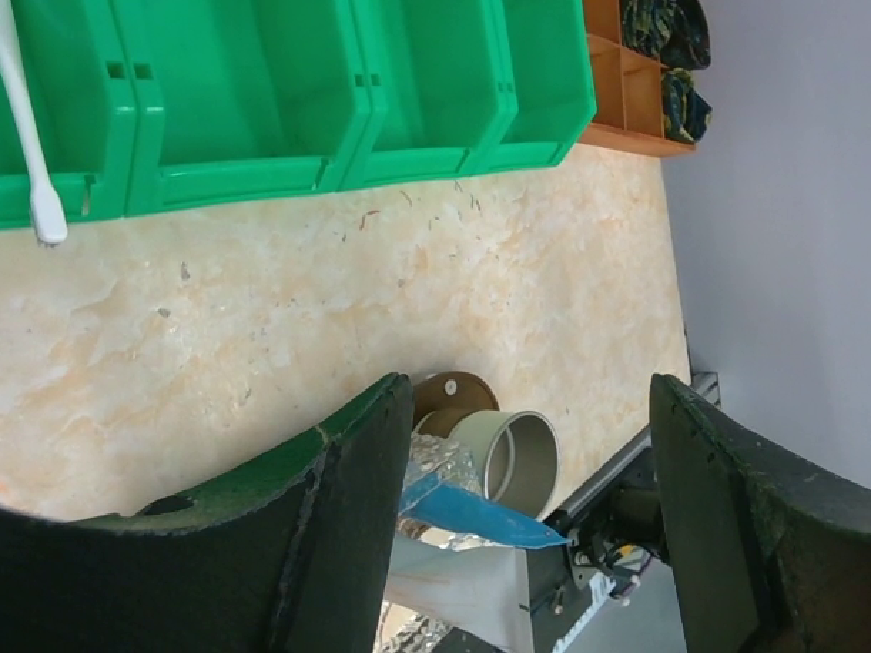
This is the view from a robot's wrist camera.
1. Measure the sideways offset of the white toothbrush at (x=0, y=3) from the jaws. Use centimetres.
left: 22.4 cm
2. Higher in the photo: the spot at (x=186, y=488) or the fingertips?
the fingertips
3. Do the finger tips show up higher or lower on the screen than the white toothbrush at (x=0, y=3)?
lower
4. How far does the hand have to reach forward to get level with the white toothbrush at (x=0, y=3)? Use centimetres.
18.4 cm
